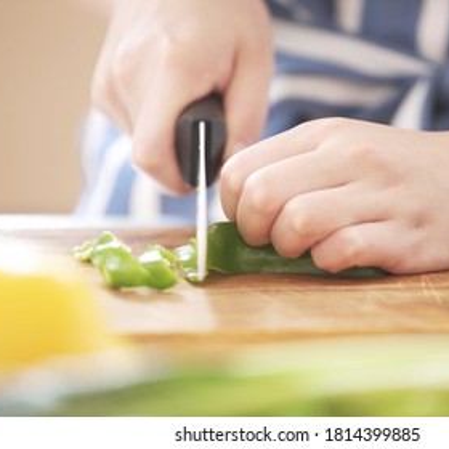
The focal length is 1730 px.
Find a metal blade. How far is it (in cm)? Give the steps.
Pixel: (201, 202)
Edge pixels: (201, 279), (202, 121)
Apparent size = √((202 - 201)² + (279 - 121)²) = 158 px
Real size ≈ 4.7 cm
Distance = focal length × real size / apparent size = 1730 × 4.7 / 158 = 51.5 cm
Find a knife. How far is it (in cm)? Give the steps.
Pixel: (201, 161)
Edge pixels: (199, 279), (202, 98)
Apparent size = √((202 - 199)² + (279 - 98)²) = 181 px
Real size ≈ 5.9 cm
Distance = focal length × real size / apparent size = 1730 × 5.9 / 181 = 56.4 cm
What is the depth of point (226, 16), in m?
0.614
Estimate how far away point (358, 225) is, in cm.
49.9
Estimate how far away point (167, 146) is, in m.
0.573
